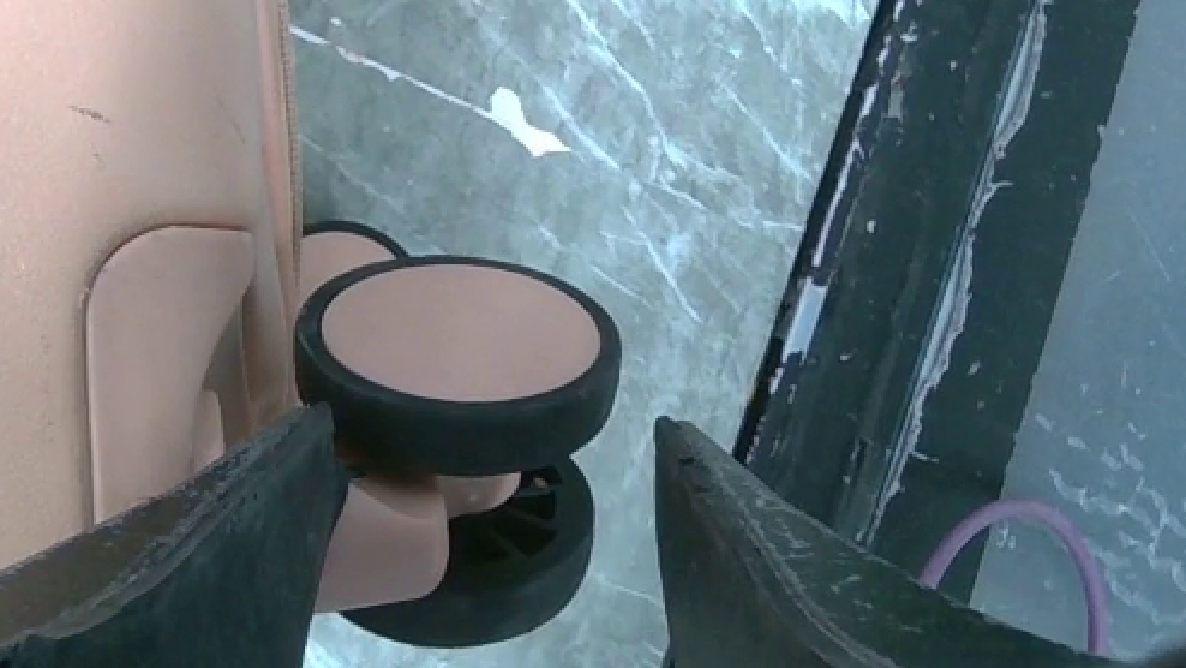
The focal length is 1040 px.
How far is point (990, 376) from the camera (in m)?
0.430
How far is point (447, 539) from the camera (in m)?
0.177
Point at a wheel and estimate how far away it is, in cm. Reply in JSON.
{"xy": [519, 558], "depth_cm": 17.8}
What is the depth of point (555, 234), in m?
0.374
